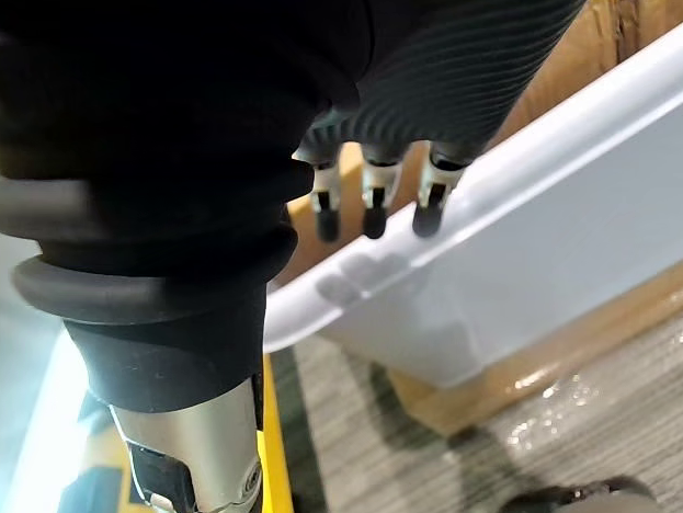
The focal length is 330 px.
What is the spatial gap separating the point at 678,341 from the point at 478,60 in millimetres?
619

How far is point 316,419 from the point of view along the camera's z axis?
63.5 centimetres

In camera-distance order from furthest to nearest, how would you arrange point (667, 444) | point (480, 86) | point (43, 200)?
point (667, 444)
point (480, 86)
point (43, 200)

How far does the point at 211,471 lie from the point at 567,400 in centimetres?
57.6

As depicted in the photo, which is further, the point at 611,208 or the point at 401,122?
the point at 611,208

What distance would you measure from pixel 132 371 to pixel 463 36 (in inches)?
3.55

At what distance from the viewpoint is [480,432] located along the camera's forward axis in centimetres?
51.3

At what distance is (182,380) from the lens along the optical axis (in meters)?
0.061

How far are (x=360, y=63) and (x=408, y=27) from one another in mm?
11

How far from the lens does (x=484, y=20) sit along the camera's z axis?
0.063m

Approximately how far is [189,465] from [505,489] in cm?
55.8

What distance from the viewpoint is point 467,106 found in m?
0.089

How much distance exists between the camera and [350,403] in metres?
0.623

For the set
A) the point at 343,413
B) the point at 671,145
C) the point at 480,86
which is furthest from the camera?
the point at 343,413

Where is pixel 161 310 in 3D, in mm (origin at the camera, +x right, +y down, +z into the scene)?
(-28, 9, 51)

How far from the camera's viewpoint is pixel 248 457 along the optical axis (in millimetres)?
83

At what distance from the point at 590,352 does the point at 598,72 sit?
1.554ft

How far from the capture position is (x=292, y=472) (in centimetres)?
59.9

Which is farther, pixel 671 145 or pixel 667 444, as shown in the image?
pixel 667 444

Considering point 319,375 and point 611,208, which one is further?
point 319,375

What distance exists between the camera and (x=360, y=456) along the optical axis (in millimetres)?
566

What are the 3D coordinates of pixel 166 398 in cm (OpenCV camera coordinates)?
(-3.4, 2.8, 6.2)

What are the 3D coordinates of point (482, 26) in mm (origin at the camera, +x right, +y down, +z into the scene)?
(27, -44, 65)
